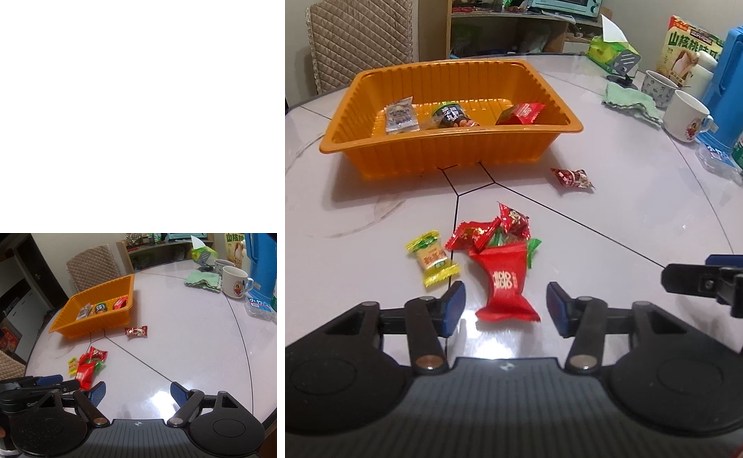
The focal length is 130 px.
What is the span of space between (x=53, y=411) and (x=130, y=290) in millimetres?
327

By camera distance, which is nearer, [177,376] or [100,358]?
[177,376]

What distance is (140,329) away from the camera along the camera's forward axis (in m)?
0.30

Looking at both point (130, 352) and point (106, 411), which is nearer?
point (106, 411)

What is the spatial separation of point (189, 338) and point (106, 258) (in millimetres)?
1096

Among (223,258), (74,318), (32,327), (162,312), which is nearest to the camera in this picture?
(162,312)

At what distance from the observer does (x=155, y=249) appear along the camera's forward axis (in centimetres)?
109.1

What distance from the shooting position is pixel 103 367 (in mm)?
281

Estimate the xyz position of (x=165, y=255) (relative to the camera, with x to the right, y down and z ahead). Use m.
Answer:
(0.306, -1.107, 1.137)

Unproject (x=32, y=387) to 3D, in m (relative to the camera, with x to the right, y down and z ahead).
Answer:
(-0.136, 0.045, 0.120)

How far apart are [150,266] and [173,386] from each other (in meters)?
1.45

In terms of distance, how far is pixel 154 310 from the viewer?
34.6cm

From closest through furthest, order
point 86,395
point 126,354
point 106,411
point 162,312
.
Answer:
point 86,395
point 106,411
point 126,354
point 162,312

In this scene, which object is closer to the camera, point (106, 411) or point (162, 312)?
point (106, 411)

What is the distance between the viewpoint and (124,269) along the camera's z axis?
1.23 metres

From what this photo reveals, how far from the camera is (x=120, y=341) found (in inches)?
12.28

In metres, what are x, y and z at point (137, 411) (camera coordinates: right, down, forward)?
(-0.001, 0.103, 0.208)

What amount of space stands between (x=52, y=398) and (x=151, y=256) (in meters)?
1.55

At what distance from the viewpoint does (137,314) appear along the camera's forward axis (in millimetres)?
356

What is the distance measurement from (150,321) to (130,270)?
0.97m

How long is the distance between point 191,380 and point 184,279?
1.320 ft

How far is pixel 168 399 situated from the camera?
0.21 meters

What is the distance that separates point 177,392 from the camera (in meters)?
0.11
